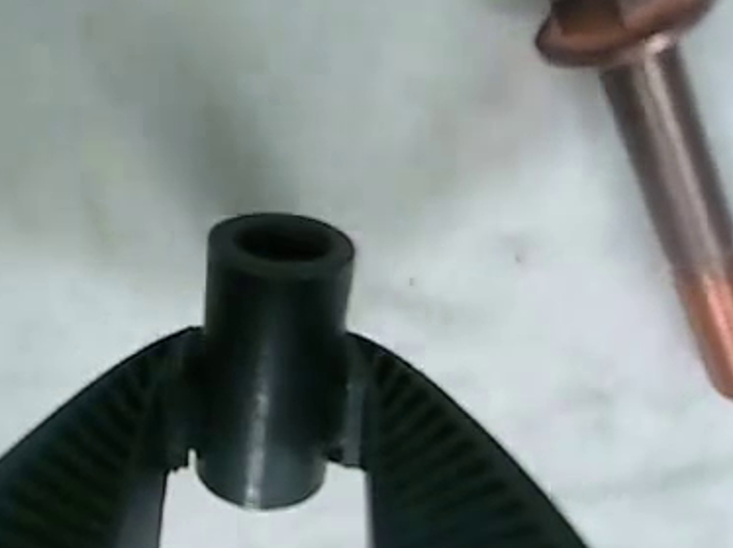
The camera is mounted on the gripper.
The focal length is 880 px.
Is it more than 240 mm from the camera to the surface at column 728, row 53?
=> No
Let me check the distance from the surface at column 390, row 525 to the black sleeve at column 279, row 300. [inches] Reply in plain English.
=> Straight-line distance, the surface at column 390, row 525 to the black sleeve at column 279, row 300: 1.2 in.
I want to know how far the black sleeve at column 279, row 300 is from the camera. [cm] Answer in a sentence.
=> In camera coordinates, the black sleeve at column 279, row 300 has a depth of 10.9 cm.
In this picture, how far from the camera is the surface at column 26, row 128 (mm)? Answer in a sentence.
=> From the lens, the surface at column 26, row 128 is about 119 mm away.
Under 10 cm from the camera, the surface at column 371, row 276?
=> No
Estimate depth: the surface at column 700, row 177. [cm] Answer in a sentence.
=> Seen from the camera, the surface at column 700, row 177 lies at a depth of 12.2 cm.
